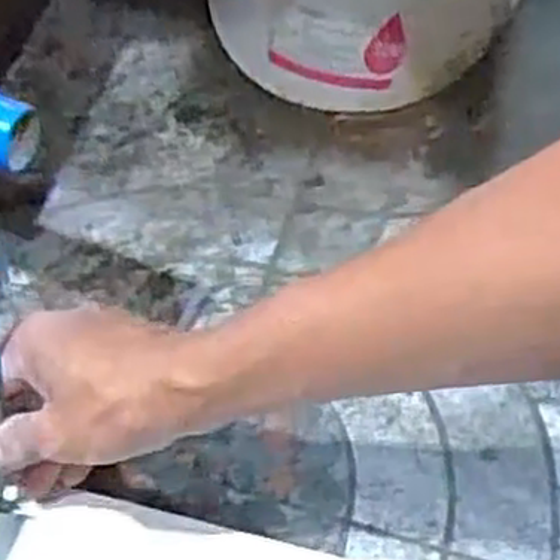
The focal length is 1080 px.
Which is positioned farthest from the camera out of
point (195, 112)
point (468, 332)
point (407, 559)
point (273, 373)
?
point (195, 112)

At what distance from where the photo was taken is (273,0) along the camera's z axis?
27.76 inches

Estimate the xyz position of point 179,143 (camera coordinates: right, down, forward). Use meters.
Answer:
(-0.066, -0.089, 0.727)

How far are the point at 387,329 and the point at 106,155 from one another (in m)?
0.36

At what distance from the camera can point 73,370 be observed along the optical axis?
1.576ft

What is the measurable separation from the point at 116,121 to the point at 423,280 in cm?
38.5

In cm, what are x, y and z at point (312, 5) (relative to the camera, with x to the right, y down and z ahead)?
(2.0, -17.0, 68.8)

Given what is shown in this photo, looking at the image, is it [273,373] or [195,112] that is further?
[195,112]

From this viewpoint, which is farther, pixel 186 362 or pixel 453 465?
pixel 453 465

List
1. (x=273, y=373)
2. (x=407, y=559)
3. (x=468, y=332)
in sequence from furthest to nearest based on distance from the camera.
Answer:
(x=407, y=559) > (x=273, y=373) > (x=468, y=332)

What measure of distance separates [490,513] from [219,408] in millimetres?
200

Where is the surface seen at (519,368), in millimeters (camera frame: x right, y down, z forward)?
(90, 34, 408)

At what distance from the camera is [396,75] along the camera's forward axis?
0.73 meters

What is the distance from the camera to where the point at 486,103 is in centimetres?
75.7

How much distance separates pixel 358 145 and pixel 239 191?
90 mm

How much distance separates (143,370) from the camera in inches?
18.42

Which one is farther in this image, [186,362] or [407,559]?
[407,559]

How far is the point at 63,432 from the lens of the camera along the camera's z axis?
48.3cm

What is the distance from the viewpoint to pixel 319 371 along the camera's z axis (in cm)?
43.7

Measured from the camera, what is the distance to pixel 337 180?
71.0cm

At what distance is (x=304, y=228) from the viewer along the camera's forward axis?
690 mm

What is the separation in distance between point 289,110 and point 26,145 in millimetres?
255

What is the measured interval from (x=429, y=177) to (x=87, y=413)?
0.33 m
